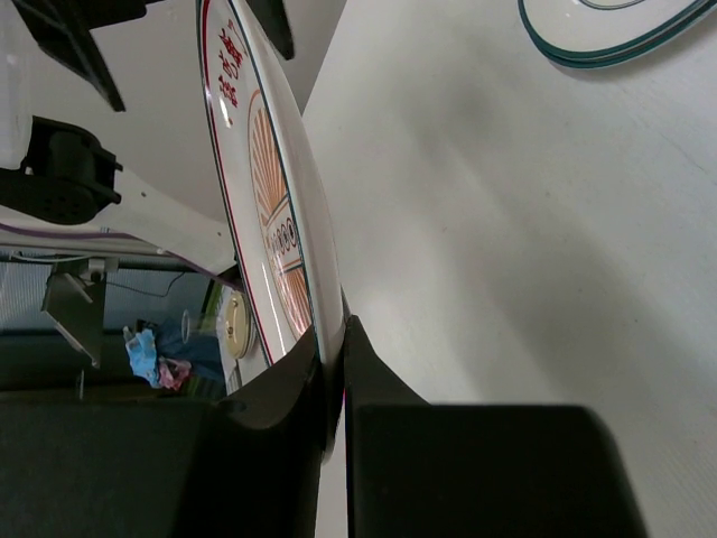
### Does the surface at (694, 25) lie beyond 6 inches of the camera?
Yes

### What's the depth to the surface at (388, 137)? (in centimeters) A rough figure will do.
55 centimeters

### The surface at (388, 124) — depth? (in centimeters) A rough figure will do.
55 centimeters

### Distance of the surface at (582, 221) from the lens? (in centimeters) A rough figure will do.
32 centimeters

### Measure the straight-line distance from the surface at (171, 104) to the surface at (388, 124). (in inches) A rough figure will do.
18 inches

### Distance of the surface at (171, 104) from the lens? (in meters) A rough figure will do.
0.79 meters

